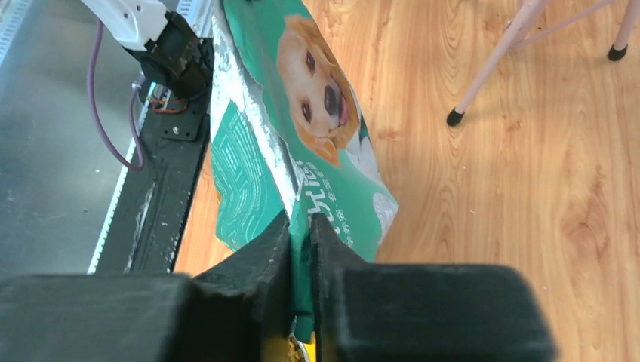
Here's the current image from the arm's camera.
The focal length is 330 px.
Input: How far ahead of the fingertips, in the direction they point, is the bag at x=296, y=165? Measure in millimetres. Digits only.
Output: 8
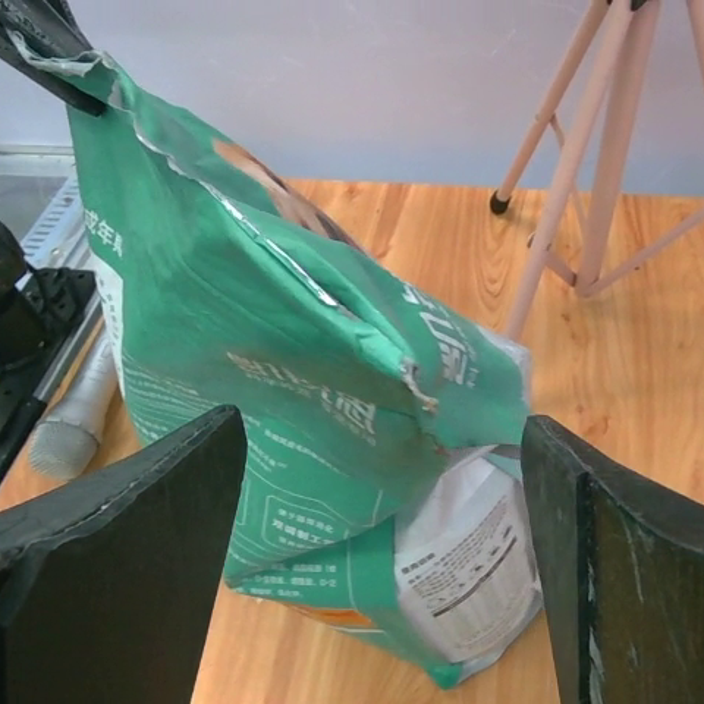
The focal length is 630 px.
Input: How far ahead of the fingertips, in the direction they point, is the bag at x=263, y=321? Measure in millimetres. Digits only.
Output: 34
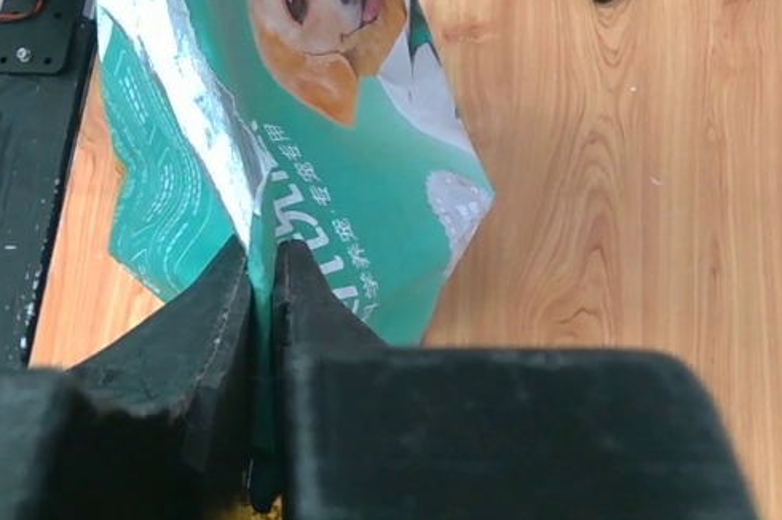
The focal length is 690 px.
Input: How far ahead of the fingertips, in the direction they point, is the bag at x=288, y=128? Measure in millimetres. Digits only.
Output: 32
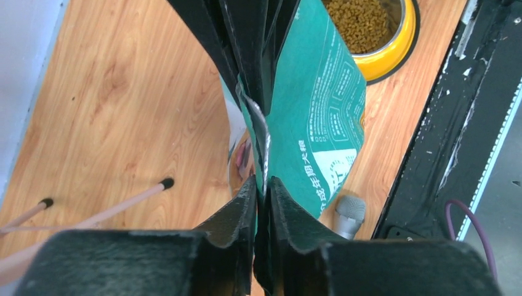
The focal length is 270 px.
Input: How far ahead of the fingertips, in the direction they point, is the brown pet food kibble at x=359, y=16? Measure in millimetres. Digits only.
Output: 364
